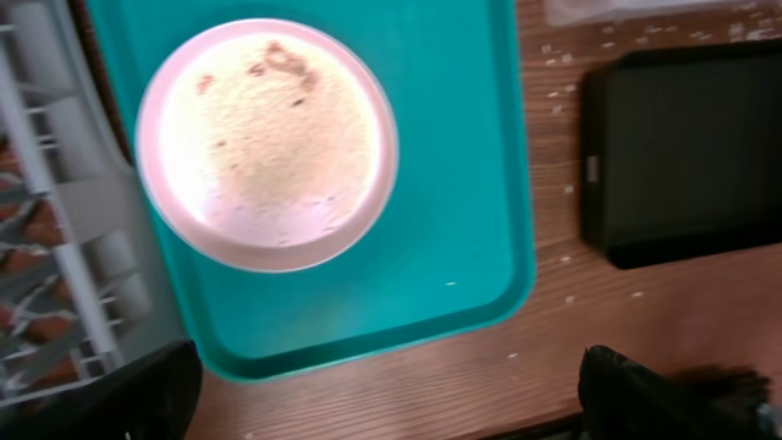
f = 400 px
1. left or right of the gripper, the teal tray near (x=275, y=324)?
left
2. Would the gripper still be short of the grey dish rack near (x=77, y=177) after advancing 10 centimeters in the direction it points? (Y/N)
Y.
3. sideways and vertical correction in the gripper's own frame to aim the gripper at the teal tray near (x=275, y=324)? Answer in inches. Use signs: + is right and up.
-4.0, -6.3
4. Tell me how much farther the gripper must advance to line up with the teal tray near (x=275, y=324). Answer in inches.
7.8
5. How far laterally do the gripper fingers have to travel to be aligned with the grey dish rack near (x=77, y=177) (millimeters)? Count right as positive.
-188
